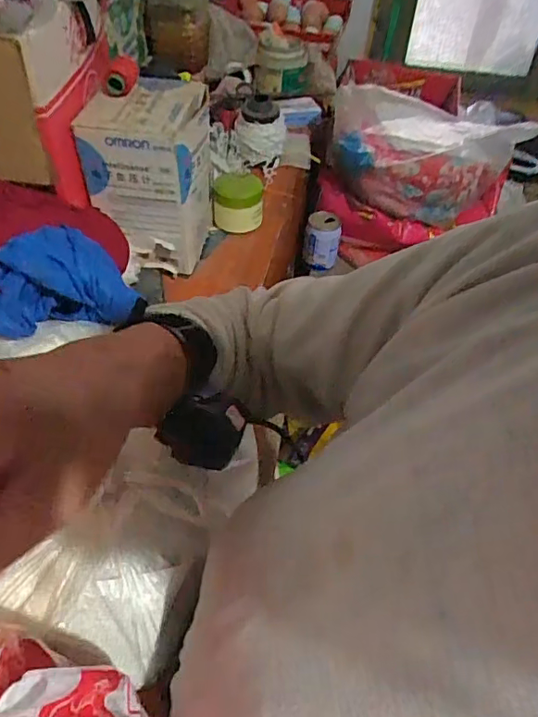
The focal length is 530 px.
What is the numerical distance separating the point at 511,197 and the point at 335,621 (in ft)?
4.04

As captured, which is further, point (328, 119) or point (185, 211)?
point (328, 119)

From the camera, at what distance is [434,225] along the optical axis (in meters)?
0.99

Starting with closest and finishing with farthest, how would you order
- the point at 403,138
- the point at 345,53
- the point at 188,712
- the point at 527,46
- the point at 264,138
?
1. the point at 188,712
2. the point at 264,138
3. the point at 403,138
4. the point at 345,53
5. the point at 527,46

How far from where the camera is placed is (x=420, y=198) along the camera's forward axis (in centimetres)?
94.4

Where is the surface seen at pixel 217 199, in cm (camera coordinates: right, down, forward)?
(-6.8, -20.7, 69.5)

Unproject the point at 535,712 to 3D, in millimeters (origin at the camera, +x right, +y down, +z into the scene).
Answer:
(74, 99, 144)

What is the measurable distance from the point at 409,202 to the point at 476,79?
0.54 meters

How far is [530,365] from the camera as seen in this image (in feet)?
0.69

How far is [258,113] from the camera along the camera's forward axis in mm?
805

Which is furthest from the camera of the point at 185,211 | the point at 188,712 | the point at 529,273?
the point at 185,211

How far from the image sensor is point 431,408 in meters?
0.24

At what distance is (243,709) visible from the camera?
9.23 inches

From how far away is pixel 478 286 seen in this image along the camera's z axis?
0.828ft

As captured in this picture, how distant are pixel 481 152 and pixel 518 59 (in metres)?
0.57

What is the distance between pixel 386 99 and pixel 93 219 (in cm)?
64.6

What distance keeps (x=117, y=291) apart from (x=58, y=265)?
0.179 feet

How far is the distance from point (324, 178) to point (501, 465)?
0.83 metres

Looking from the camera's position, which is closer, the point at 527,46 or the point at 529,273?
the point at 529,273

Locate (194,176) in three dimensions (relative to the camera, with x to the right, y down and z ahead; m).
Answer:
(-0.086, -0.210, 0.615)

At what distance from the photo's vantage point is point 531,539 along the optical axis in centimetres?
16.6

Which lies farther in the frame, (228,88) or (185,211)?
(228,88)

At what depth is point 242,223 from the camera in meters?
0.72
